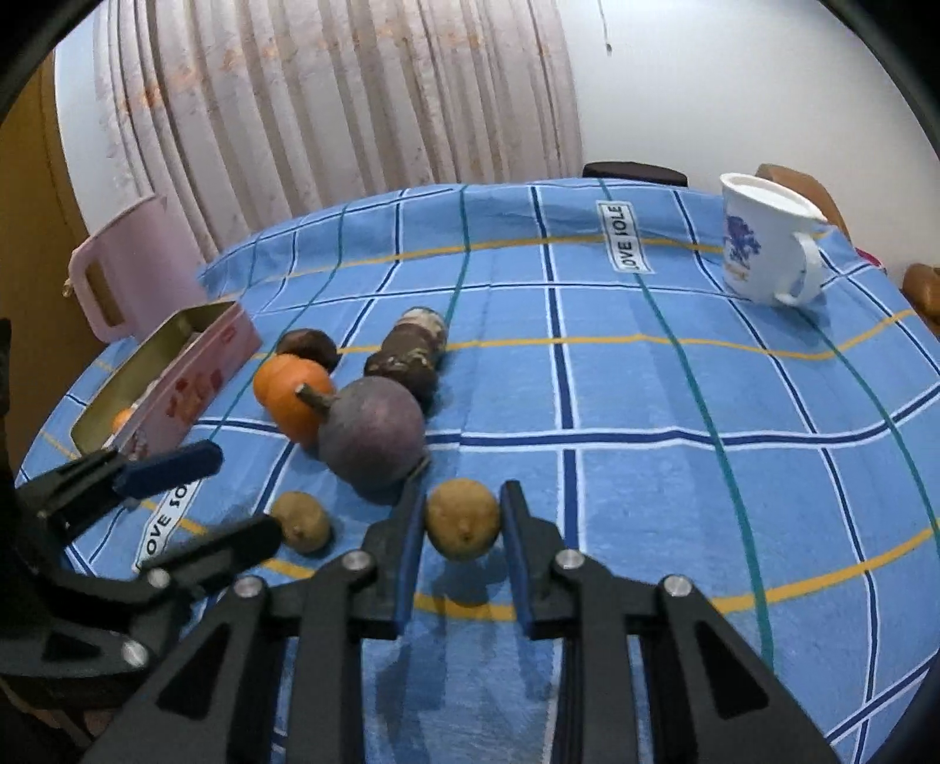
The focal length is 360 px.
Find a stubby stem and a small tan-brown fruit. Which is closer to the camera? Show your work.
Stubby stem: at (315, 399), depth ≈ 14.1 cm
Small tan-brown fruit: at (462, 518), depth ≈ 10.6 cm
Compare the depths: 10.6 < 14.1
Answer: small tan-brown fruit
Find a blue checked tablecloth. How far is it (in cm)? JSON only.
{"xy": [646, 469], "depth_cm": 14.0}
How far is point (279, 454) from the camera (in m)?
0.19
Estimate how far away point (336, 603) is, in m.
0.06
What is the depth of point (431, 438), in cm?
18.0
